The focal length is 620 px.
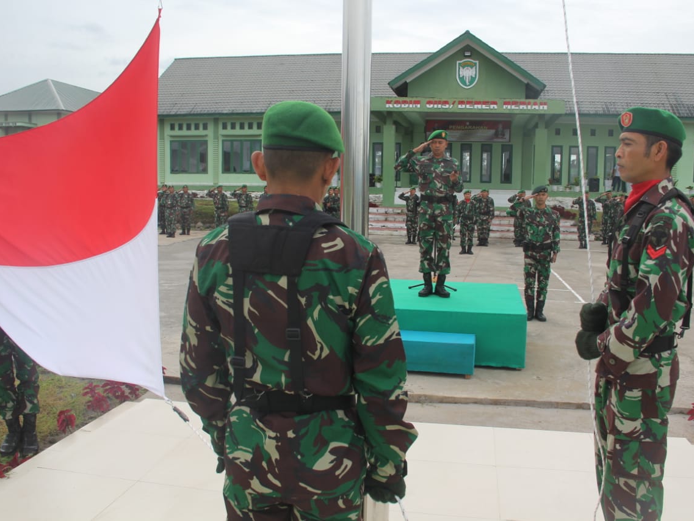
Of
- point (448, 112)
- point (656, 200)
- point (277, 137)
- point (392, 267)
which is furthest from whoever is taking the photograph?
point (448, 112)

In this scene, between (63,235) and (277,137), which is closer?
(277,137)

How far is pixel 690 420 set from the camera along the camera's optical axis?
4.78 metres

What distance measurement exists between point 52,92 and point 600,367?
265cm

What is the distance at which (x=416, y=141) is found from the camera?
26257 millimetres

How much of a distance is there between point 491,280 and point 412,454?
8.88 metres

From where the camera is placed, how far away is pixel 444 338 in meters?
5.94

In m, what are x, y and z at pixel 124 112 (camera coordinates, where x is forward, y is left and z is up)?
(2.74, 0.98, 0.65)

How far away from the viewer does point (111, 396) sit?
5.24 m

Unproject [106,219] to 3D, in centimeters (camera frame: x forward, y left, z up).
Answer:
(275, 106, 18)

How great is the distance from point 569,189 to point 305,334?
85.8 feet

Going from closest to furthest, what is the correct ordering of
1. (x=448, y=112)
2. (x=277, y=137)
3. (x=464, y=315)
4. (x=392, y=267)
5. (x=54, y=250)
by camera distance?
1. (x=277, y=137)
2. (x=54, y=250)
3. (x=464, y=315)
4. (x=392, y=267)
5. (x=448, y=112)

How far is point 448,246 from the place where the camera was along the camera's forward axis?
651cm

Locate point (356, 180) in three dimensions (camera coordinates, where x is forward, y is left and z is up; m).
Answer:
(2.20, -0.03, 0.29)

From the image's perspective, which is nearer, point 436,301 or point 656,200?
point 656,200

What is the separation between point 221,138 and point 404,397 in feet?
90.5

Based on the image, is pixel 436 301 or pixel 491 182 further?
pixel 491 182

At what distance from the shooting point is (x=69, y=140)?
8.97 ft

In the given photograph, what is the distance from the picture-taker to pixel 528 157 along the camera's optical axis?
26020mm

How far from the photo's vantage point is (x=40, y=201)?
2.67 metres

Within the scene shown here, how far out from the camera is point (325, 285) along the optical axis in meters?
1.55

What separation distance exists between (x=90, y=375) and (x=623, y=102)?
89.0 ft

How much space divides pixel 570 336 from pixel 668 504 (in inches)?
175
